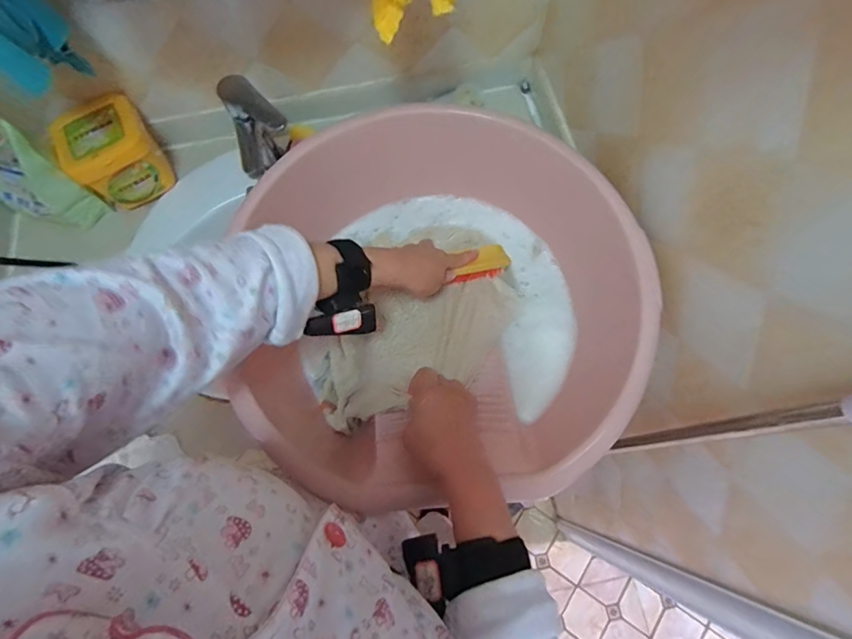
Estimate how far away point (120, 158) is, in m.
0.642
